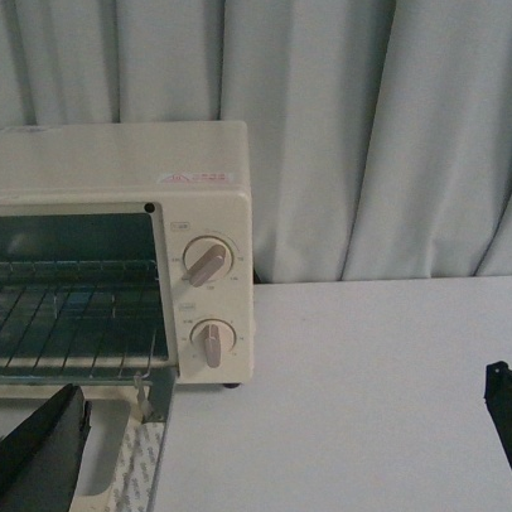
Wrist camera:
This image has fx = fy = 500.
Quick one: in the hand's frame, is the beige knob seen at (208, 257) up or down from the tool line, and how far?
Move the gripper 3.8 inches down.
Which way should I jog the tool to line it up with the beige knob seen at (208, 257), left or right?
Should be left.
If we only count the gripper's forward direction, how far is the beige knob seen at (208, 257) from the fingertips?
That'd be 9.4 inches.
